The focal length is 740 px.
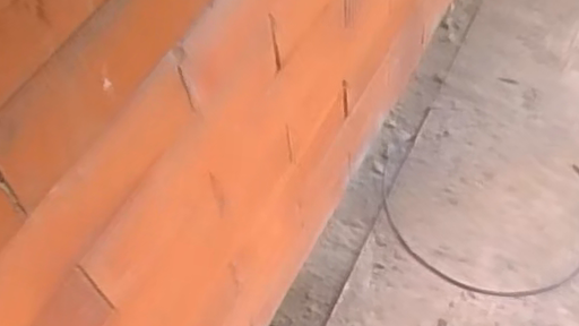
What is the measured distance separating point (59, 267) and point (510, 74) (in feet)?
2.384

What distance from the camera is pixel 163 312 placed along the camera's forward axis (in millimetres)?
558

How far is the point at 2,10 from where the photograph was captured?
12.50 inches

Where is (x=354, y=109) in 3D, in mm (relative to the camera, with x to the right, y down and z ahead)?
(73, -60, 825)

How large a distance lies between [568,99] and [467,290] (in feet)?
1.031

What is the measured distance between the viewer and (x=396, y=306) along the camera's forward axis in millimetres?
796

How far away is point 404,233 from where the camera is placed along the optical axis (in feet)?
2.778

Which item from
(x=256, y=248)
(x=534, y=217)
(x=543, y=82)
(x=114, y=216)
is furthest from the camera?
(x=543, y=82)

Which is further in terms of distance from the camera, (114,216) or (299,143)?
(299,143)

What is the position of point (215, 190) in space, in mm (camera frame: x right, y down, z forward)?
(-56, 22, 569)

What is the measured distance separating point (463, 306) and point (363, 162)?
0.228m

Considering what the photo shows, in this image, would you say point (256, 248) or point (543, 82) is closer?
point (256, 248)

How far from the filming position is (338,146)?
0.821 meters

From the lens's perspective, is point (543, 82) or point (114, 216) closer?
point (114, 216)

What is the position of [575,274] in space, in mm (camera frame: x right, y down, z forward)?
(313, 122, 793)

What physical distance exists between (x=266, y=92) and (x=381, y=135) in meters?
0.376

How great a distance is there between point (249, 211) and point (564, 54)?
0.565 metres

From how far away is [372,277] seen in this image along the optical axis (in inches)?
32.26

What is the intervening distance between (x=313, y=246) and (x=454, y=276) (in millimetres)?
163

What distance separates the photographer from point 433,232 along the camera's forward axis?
84.2 centimetres

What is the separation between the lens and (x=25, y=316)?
0.404 meters

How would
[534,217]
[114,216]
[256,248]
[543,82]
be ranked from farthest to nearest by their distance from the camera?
1. [543,82]
2. [534,217]
3. [256,248]
4. [114,216]

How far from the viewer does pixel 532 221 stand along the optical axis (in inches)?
32.99
